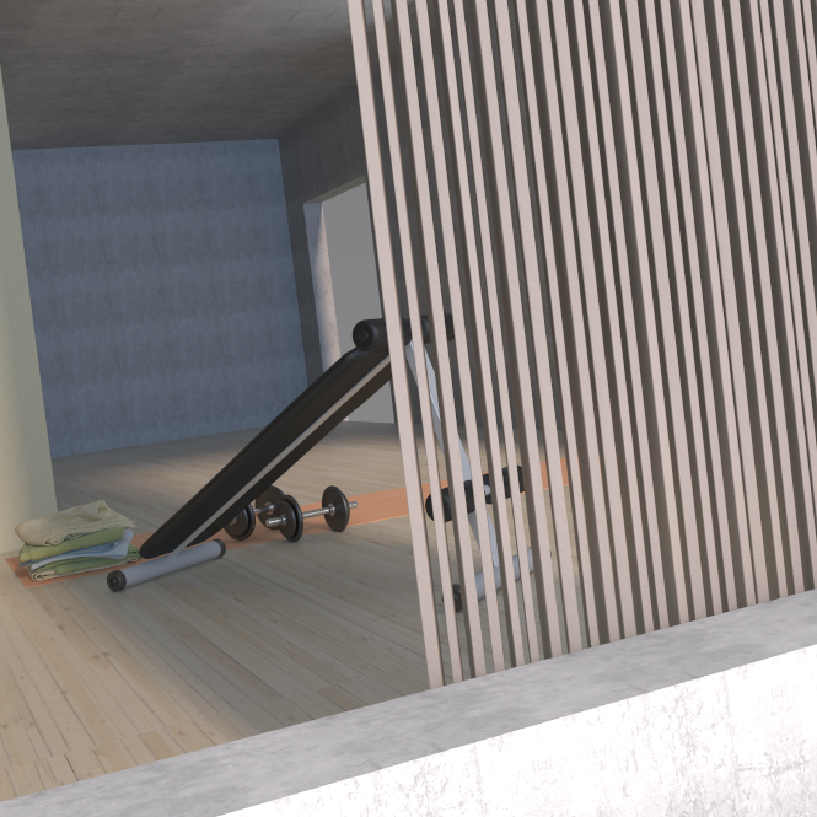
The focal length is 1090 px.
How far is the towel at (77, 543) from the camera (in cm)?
396.4
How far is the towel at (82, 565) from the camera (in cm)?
400.6
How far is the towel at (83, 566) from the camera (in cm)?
400.7
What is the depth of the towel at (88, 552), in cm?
398.2
